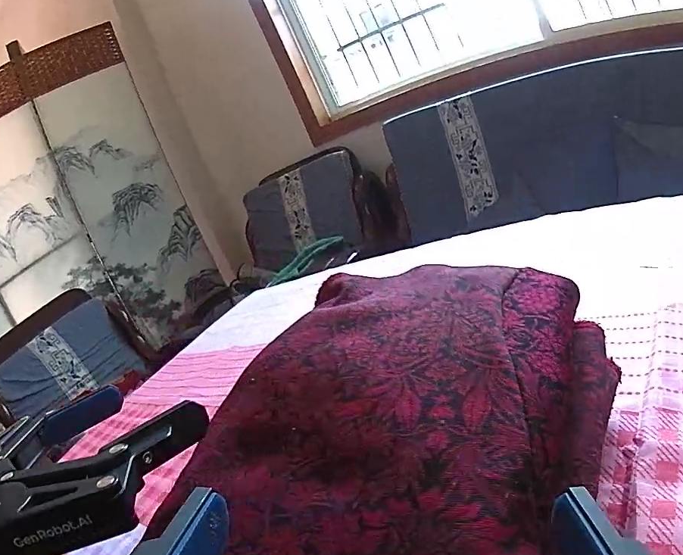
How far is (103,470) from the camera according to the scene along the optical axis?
15.4 cm

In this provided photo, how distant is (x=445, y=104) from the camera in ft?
4.67

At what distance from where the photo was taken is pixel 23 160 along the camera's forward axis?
5.409 ft

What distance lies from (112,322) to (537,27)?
183.9cm

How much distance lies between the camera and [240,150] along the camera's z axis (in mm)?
2068

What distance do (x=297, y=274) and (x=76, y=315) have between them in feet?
2.72

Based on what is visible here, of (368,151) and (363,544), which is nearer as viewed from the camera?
(363,544)

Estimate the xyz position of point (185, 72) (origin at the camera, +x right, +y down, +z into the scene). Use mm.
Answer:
(-756, -1006, 2004)

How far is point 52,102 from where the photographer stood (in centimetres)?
171.1

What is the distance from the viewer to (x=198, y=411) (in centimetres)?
19.1

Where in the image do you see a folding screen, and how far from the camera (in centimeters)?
[14,215], 163.3 centimeters

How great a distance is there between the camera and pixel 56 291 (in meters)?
1.76

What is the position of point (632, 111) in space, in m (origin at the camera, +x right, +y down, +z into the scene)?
(0.775, -0.502, 1.055)

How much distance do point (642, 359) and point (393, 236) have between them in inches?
56.32

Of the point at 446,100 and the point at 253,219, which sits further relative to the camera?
the point at 253,219

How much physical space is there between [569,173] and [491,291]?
1.21m

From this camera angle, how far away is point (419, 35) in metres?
1.70

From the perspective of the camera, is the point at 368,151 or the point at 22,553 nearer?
the point at 22,553
